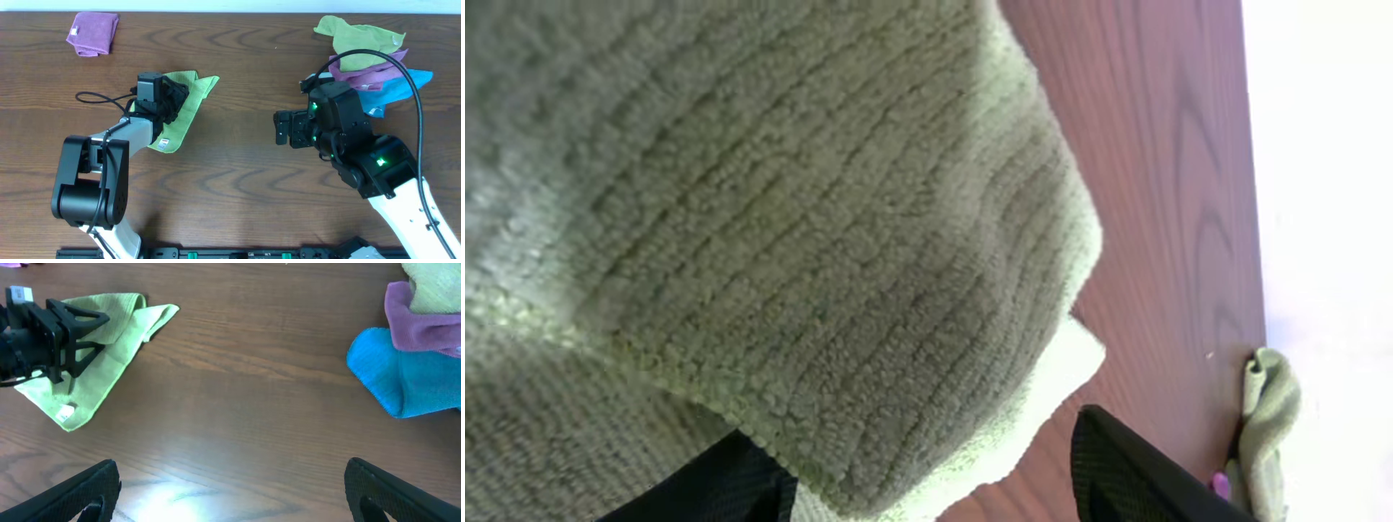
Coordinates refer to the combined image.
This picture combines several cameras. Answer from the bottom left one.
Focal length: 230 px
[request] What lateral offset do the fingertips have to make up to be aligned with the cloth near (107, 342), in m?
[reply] It's 0.213 m to the left.
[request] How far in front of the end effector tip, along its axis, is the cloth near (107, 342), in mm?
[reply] Roughly 331 mm ahead of the tips.
